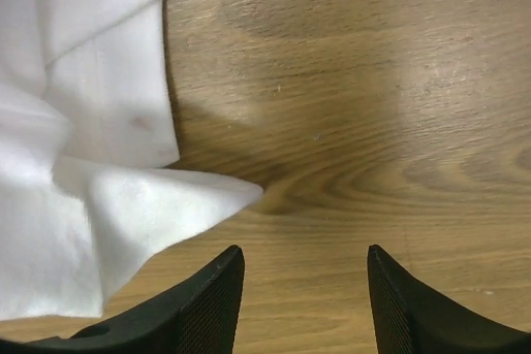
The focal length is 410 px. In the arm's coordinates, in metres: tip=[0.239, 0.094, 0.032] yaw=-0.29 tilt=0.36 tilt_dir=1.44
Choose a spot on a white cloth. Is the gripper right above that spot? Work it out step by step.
White cloth: pixel (84, 204)
Spot straight below the gripper: (308, 222)
Offset right in the image ≈ -0.065 m
Offset up in the image ≈ 0.031 m
Image right, in the arm's axes = (cos(yaw), sin(yaw)) = (cos(-0.29), sin(-0.29)) = (0.958, -0.286)
Image up, in the arm's axes = (-sin(yaw), cos(yaw)) = (0.286, 0.958)
Move = offset right × image right + offset up × image up = -0.065 × (0.958, -0.286) + 0.031 × (0.286, 0.958) = (-0.053, 0.048) m
Target = tip + move = (0.239, 0.094) + (-0.053, 0.048) = (0.186, 0.142) m
Distance to move = √((-0.053)² + 0.048²) = 0.072 m
Lined up (within 0.02 m)? 0.072 ≥ 0.02, so no
